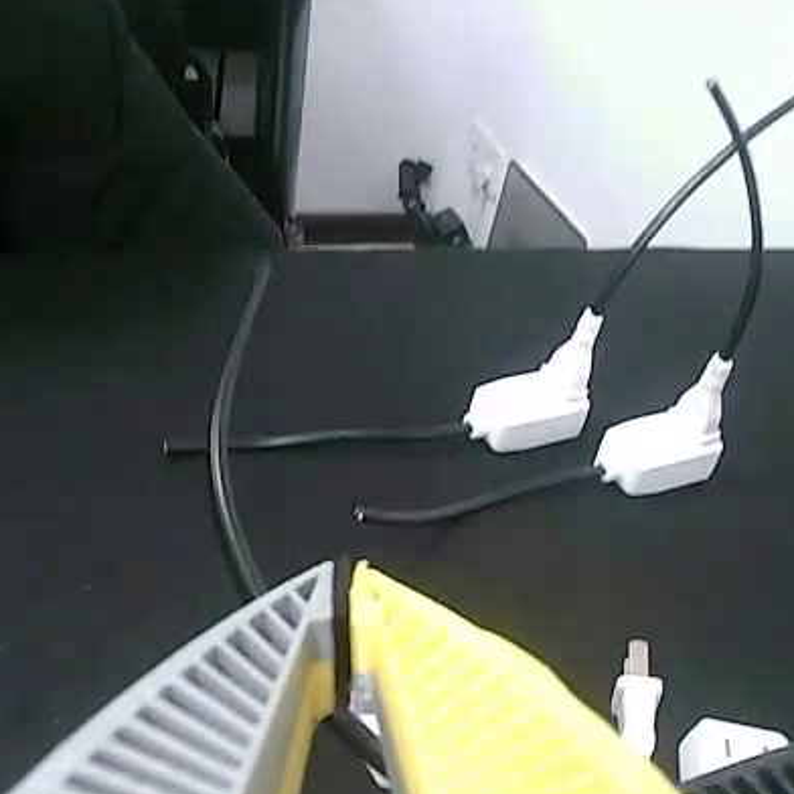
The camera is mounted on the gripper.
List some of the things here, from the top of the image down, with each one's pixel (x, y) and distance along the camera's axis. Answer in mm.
1. white wall socket: [485, 161]; 1297 mm
2. white plastic connector: [545, 406]; 405 mm
3. white plastic connector: [677, 446]; 396 mm
4. white cable connector: [637, 693]; 297 mm
5. white plastic connector: [716, 744]; 284 mm

